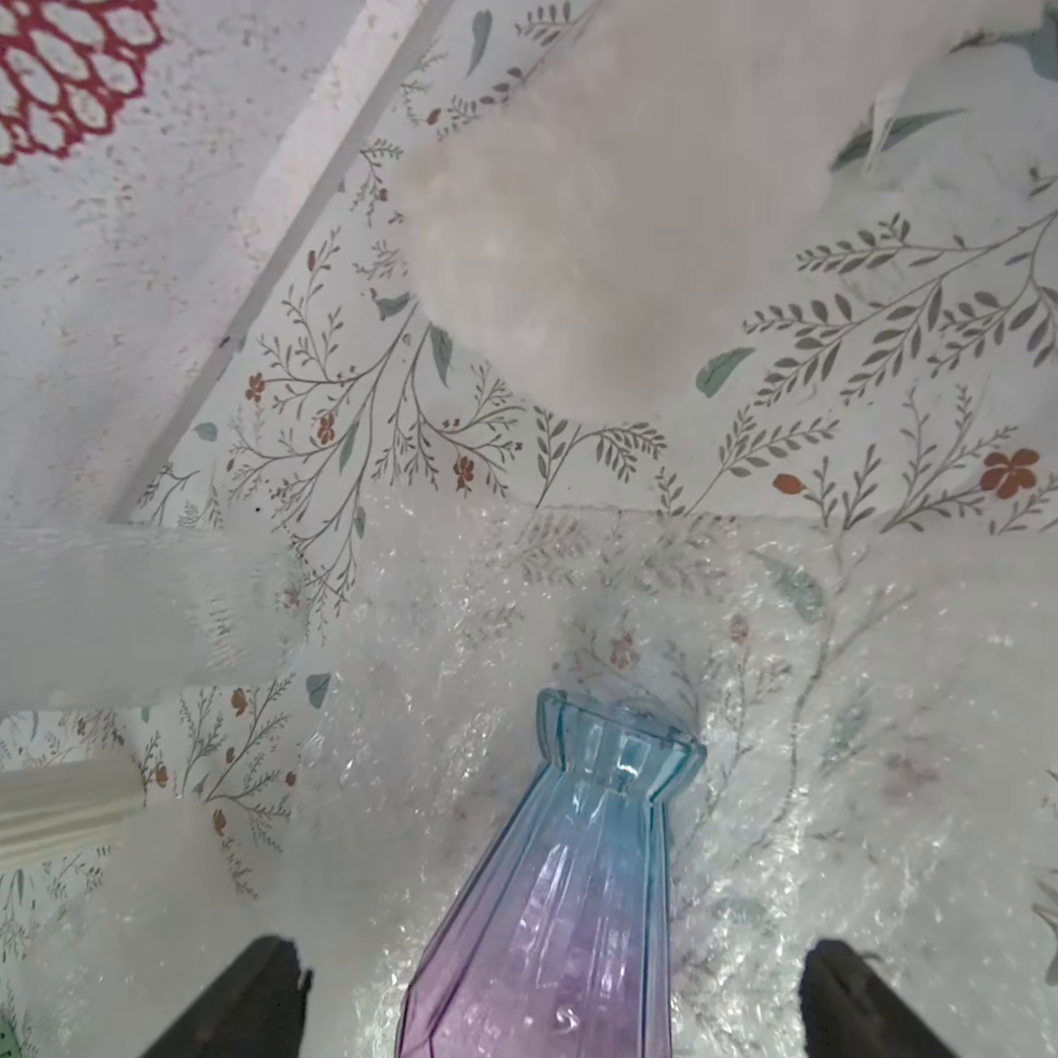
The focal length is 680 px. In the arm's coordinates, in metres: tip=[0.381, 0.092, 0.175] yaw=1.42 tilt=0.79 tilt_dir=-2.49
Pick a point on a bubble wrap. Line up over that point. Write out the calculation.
Bubble wrap: pixel (864, 665)
Going straight down, the gripper lands at: (840, 787)
Gap right in the image ≈ 0.007 m
Gap up in the image ≈ 0.039 m
Image right, in the arm's axes = (cos(yaw), sin(yaw)) = (cos(1.42), sin(1.42)) = (0.150, 0.989)
Image up, in the arm's axes = (-sin(yaw), cos(yaw)) = (-0.989, 0.150)
Move = gap right × image right + gap up × image up = 0.007 × (0.150, 0.989) + 0.039 × (-0.989, 0.150) = (-0.038, 0.013) m
Goal = tip + move = (0.381, 0.092) + (-0.038, 0.013) = (0.343, 0.105) m
Length of the move = √((-0.038)² + 0.013²) = 0.040 m
Lined up before moving (within 0.02 m)? 0.040 ≥ 0.02, so no
